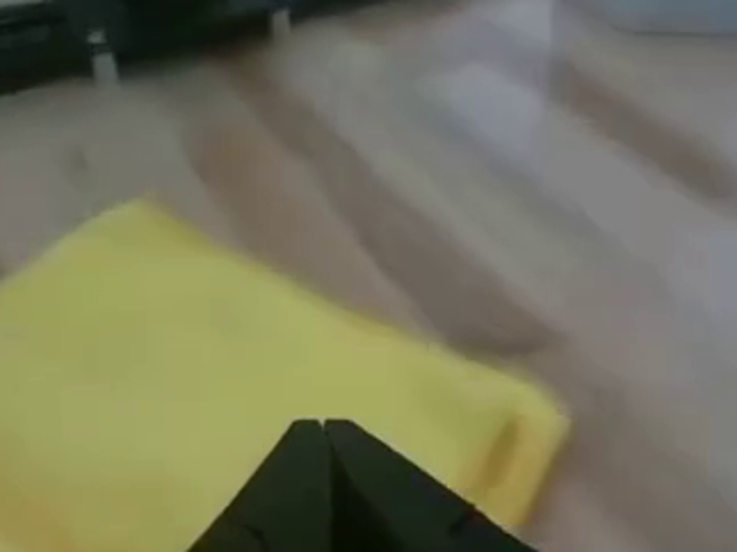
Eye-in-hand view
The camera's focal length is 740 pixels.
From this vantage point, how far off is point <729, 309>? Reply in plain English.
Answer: The camera sees point <729, 309> at a depth of 27.1 cm.
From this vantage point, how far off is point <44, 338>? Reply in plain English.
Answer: The camera sees point <44, 338> at a depth of 24.8 cm.
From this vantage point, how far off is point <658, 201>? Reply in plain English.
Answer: The camera sees point <658, 201> at a depth of 31.8 cm.
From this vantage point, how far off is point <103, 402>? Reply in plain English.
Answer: The camera sees point <103, 402> at a depth of 22.8 cm.
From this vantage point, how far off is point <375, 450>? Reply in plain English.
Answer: The camera sees point <375, 450> at a depth of 9.2 cm.
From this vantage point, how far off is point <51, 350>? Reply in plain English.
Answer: The camera sees point <51, 350> at a depth of 24.4 cm.
